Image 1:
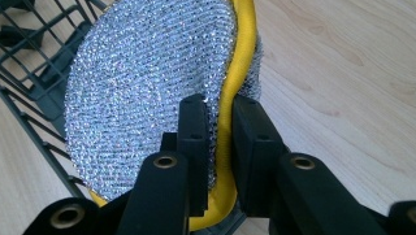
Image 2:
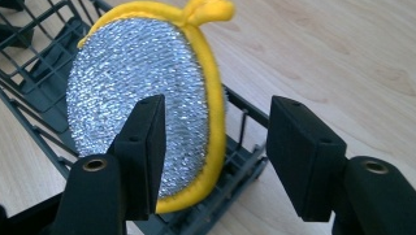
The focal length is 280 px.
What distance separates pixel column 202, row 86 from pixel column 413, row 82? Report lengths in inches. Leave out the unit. 9.2
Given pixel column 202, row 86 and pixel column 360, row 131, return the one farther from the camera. pixel column 360, row 131
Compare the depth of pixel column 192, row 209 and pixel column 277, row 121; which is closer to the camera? pixel column 277, row 121
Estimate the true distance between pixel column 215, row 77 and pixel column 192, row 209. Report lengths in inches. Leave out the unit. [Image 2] 4.3
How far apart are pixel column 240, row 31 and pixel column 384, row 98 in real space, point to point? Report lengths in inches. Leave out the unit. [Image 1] 8.4
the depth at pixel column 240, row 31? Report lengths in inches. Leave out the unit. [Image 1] 4.2
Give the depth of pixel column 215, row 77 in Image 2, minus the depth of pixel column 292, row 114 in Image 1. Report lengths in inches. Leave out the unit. -5.1
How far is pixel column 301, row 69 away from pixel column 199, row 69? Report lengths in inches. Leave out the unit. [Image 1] 7.6
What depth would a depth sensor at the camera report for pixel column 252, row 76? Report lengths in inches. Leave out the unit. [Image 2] 10.9
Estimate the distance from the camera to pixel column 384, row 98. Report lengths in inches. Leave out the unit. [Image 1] 10.2
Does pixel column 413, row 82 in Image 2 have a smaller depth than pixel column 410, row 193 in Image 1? no
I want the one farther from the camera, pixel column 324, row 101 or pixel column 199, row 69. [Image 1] pixel column 324, row 101
